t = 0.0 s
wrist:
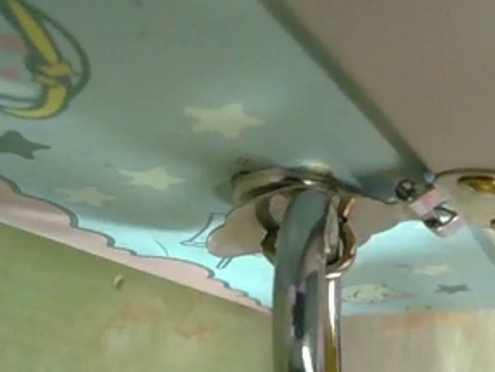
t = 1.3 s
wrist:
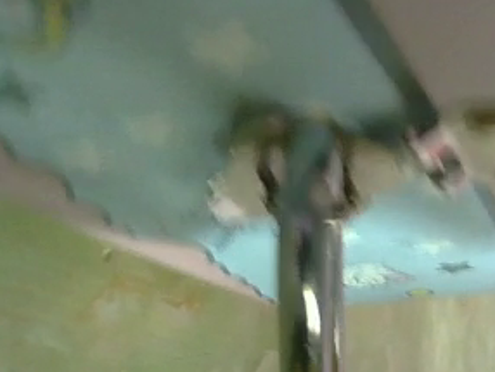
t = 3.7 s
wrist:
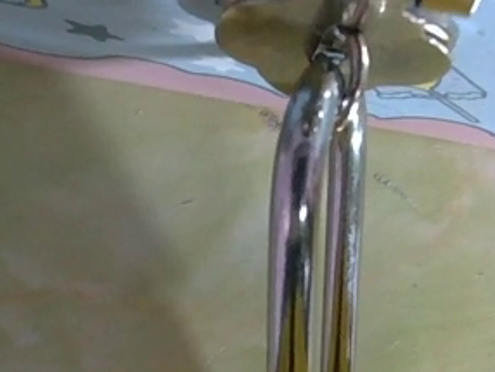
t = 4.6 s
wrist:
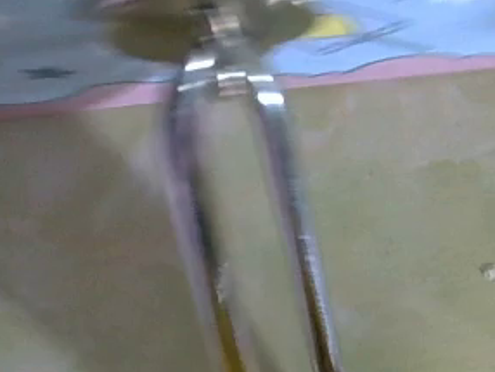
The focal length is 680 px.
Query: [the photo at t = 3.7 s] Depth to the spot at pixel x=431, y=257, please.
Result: 4.2 inches
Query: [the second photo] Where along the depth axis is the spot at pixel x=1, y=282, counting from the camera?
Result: 4.2 inches
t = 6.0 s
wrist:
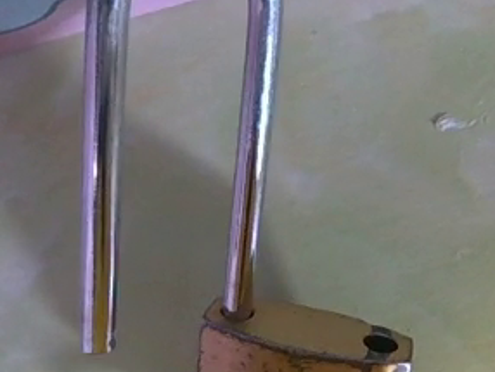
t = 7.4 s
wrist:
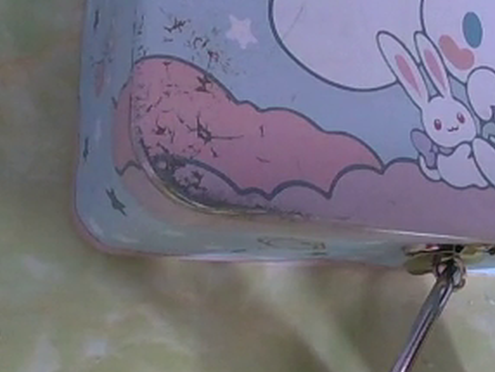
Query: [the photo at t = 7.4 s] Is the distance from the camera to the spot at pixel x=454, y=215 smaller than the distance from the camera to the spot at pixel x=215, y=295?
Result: yes
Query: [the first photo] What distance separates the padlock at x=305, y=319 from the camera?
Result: 2.4 inches
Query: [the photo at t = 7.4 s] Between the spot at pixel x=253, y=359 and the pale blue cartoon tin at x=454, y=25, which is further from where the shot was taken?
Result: the spot at pixel x=253, y=359
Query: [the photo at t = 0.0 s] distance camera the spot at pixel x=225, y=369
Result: 5.8 inches
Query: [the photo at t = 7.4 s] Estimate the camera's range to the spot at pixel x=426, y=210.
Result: 5.1 inches
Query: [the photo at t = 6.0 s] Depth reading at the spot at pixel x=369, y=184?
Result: 4.2 inches
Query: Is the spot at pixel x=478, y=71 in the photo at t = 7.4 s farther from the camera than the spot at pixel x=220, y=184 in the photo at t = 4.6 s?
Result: yes
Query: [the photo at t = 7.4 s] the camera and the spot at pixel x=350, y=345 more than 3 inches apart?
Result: yes
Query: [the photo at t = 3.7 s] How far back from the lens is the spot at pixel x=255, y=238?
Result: 4.2 inches
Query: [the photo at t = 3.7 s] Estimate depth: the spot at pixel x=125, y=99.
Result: 4.2 inches
